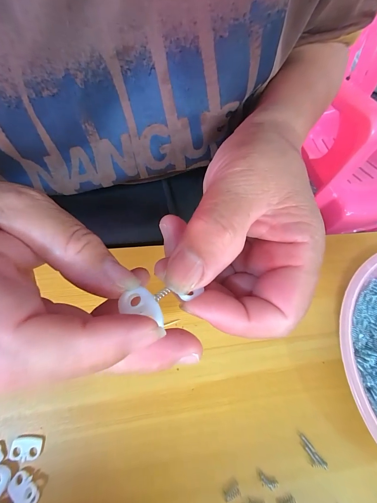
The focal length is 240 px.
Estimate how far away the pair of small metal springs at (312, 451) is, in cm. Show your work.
Endpoints: (298, 433), (326, 469)
True size ≈ 3.3 cm
Size in pixels = √((326 − 298)² + (469 − 433)²) = 46 px
Depth = focal length × true size ÷ size in pixels = 240 × 3.3 ÷ 46 = 17.2 cm
